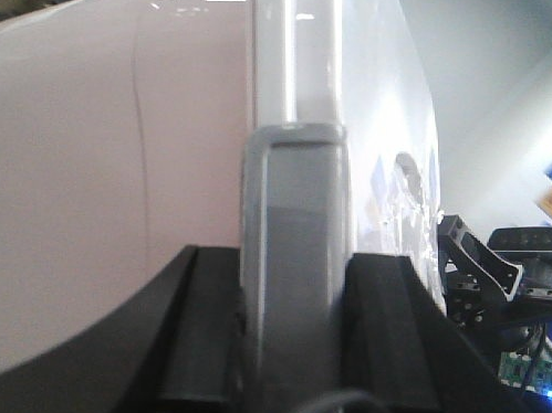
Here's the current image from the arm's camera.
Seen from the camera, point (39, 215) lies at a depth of 18.0 cm.
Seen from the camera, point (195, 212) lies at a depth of 15.2 cm.
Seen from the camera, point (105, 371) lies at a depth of 7.3 cm.
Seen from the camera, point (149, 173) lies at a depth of 16.0 cm.
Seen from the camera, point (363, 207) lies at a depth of 16.1 cm.
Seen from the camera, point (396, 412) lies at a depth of 7.6 cm.
